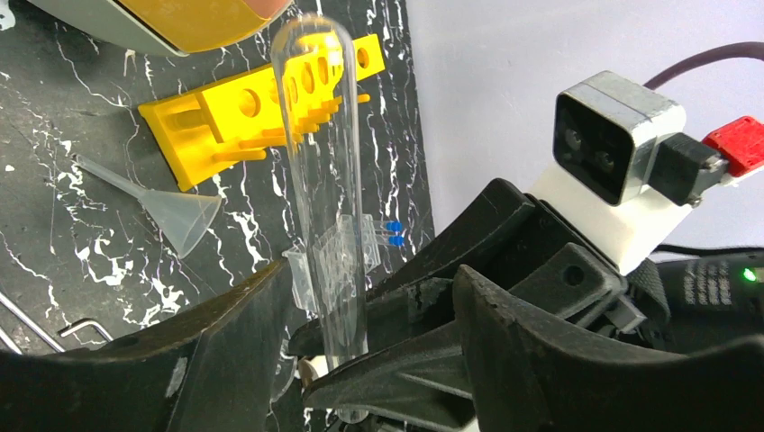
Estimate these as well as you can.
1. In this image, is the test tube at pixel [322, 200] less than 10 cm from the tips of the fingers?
yes
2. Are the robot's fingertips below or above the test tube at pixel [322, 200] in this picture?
below
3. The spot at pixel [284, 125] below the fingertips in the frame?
no
